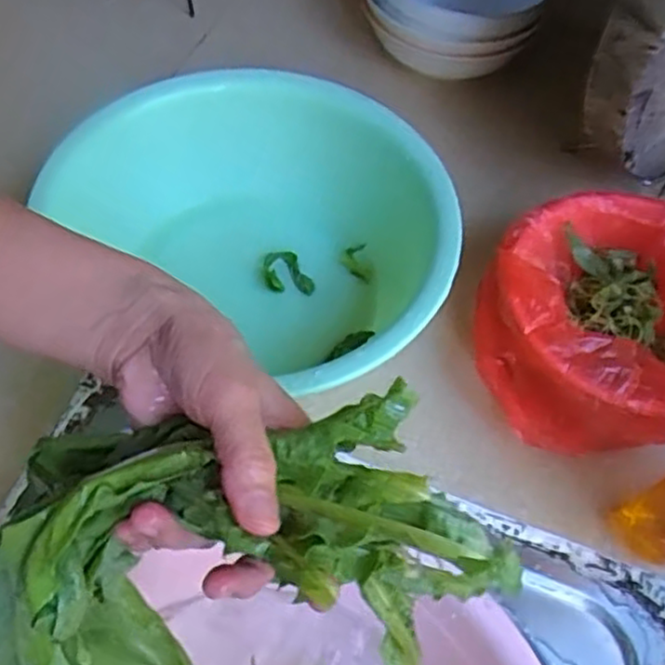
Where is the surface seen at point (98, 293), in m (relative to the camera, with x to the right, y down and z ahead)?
(-0.103, -0.017, 0.314)

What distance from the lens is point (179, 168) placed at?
0.567 metres

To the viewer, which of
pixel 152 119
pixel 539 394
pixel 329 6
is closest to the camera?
pixel 539 394

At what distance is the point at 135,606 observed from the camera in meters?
0.365

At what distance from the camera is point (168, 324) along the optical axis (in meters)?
0.299

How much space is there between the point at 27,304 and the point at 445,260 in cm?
24.8

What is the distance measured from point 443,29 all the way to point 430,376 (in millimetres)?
304

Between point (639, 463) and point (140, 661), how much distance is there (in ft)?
1.101

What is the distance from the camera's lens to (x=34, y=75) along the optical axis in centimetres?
91.9

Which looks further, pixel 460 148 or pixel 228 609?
pixel 460 148

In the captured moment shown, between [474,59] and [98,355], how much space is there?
465mm

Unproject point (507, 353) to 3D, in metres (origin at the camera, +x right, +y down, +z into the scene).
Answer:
(0.115, 0.014, 0.472)

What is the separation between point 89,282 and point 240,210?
10.51 inches

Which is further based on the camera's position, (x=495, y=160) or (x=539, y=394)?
(x=495, y=160)

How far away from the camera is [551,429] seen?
0.460 m

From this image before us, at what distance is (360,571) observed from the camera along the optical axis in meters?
0.279

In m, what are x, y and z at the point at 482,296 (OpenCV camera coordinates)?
(0.106, -0.026, 0.507)

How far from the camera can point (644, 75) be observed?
44.1cm

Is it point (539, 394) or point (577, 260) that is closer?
point (539, 394)

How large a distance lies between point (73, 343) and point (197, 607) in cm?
26.6

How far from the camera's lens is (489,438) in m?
0.495

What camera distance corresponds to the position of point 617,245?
1.772 feet

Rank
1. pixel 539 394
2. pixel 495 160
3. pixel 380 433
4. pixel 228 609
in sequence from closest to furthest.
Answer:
pixel 380 433 → pixel 539 394 → pixel 228 609 → pixel 495 160
